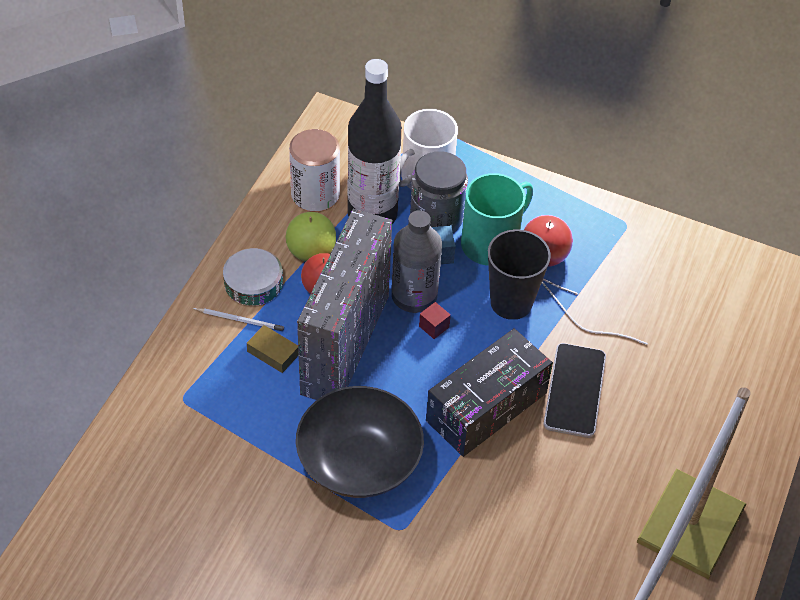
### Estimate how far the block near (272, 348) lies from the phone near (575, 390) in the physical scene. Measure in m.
The distance is about 0.42m.

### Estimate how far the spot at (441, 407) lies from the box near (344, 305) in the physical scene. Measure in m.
The distance is about 0.19m.

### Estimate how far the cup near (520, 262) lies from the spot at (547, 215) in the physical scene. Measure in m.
The distance is about 0.09m.

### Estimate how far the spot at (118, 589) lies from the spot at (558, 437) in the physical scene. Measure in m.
The distance is about 0.61m.

